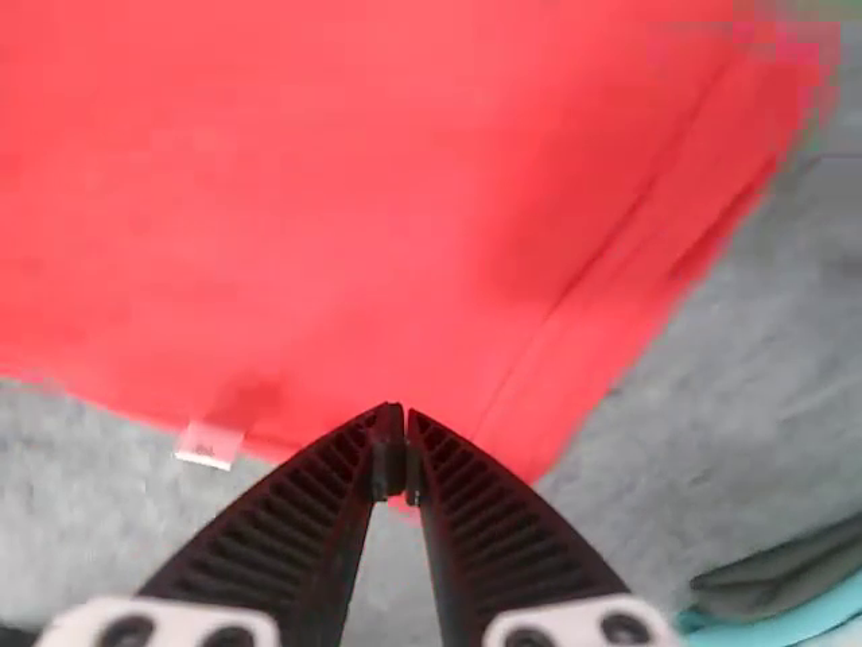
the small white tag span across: 0.7 inches
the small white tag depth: 7.6 inches
